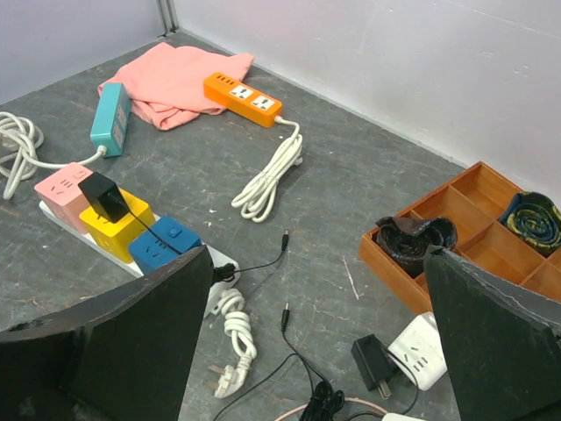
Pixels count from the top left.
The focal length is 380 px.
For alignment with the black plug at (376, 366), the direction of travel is right.
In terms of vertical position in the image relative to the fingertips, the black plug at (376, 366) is further down.
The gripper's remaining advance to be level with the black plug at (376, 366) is 4.6 centimetres.
